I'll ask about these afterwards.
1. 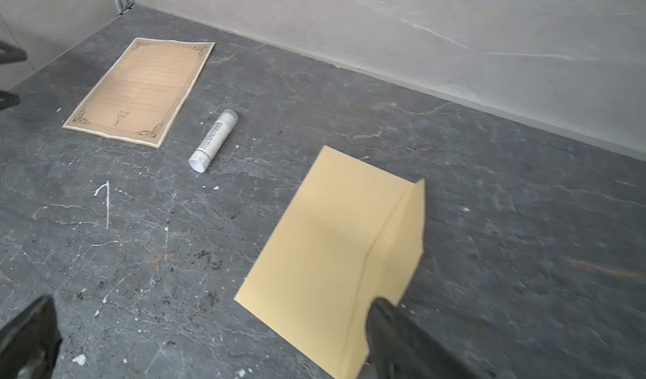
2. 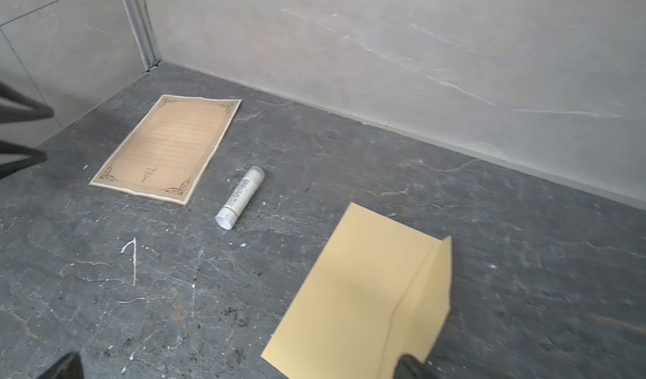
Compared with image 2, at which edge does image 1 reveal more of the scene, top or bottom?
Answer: bottom
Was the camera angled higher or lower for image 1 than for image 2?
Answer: lower
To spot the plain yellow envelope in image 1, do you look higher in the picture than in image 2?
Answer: yes
